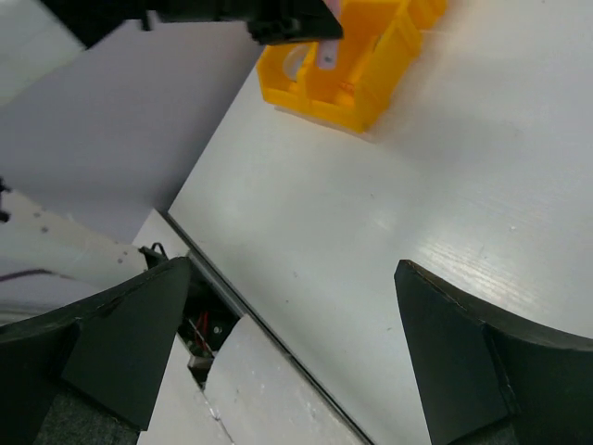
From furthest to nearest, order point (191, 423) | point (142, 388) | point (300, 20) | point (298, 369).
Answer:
point (191, 423), point (298, 369), point (300, 20), point (142, 388)

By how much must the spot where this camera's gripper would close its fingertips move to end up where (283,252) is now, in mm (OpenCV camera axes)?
(-27, 32, 415)

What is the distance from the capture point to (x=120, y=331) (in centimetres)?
9.6

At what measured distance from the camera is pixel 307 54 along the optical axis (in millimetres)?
606

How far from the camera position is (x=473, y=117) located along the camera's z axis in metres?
0.449

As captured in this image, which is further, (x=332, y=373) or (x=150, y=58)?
(x=150, y=58)

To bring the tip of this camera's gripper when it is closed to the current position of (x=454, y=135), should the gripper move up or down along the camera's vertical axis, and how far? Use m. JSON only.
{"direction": "up", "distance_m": 0.125}

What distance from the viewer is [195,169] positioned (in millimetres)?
786

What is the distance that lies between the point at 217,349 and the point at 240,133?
1.335 feet

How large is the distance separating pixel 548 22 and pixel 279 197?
427mm

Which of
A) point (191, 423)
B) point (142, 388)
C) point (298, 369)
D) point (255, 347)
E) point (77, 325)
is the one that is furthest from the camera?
point (191, 423)

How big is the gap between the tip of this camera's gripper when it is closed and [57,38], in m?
0.276

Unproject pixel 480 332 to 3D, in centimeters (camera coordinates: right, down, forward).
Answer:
(3.8, 2.4, 7.7)

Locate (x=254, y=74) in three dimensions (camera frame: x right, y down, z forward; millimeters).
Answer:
(-106, -306, 764)

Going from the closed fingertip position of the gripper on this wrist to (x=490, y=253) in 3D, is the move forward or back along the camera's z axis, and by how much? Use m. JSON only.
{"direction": "forward", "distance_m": 0.240}

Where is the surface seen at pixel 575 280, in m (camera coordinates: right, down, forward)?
(0.256, 0.057, 0.338)

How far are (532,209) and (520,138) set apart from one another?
0.087 meters

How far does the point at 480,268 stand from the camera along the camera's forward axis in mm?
391

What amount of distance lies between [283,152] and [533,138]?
1.226 ft

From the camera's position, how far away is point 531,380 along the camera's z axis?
60 millimetres

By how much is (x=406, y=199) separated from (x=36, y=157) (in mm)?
635

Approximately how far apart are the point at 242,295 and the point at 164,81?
0.452 m

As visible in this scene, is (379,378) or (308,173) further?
(308,173)

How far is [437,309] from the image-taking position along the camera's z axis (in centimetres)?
10.2

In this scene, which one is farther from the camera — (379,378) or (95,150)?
(95,150)

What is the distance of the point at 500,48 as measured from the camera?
0.456m

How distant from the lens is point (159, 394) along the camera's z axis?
2.074 feet
